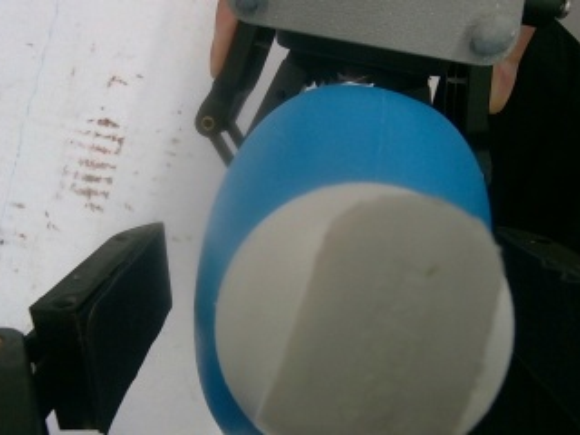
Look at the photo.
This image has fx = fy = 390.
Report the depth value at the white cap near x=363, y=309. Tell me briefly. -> Relative to the camera, the white cap near x=363, y=309 sits at a depth of 0.08 metres.
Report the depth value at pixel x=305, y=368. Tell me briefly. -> Relative to the camera, pixel x=305, y=368 sits at a depth of 0.08 metres.
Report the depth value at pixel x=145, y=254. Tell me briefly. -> Relative to the camera, pixel x=145, y=254 sits at a depth of 0.09 metres.
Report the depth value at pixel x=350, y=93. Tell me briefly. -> Relative to the camera, pixel x=350, y=93 sits at a depth of 0.10 metres.
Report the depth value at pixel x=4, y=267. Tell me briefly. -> Relative to the camera, pixel x=4, y=267 sits at a depth of 0.31 metres.
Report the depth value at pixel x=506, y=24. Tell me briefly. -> Relative to the camera, pixel x=506, y=24 sits at a depth of 0.11 metres.
